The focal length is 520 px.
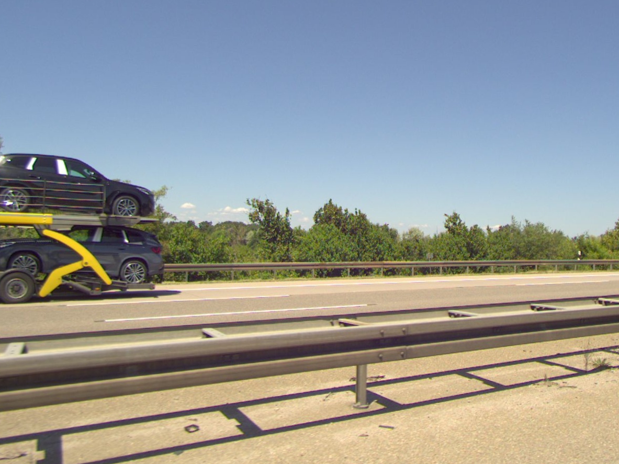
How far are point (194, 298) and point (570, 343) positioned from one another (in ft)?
29.8

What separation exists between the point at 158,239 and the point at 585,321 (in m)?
12.4

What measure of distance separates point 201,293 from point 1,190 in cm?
564

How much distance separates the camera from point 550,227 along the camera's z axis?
125ft

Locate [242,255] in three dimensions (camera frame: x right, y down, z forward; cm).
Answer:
(-343, 114, 2698)

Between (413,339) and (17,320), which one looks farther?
(17,320)

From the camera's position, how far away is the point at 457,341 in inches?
182

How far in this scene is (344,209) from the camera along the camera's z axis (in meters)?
28.3

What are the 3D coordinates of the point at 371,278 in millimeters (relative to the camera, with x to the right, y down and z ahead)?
(2637, 1865, 21705)

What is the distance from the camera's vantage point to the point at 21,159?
13.9 metres

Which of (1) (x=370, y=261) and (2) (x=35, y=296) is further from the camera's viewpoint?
(1) (x=370, y=261)

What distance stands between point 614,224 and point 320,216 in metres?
36.9

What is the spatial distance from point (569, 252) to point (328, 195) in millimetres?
19114

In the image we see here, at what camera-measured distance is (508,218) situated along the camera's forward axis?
117 ft

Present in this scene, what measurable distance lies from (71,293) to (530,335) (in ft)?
43.0

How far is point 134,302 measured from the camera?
502 inches

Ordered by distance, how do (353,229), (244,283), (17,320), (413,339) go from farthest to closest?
(353,229) > (244,283) > (17,320) > (413,339)

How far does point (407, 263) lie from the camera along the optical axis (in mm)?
30237

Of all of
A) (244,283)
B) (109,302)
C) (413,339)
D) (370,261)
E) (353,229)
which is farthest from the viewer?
(353,229)

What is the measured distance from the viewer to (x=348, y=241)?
27.1 metres

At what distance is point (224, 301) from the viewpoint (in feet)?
42.2

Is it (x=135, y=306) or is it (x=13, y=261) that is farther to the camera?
(x=13, y=261)

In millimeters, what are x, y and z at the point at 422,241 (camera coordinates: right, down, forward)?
(6856, 547, 30762)
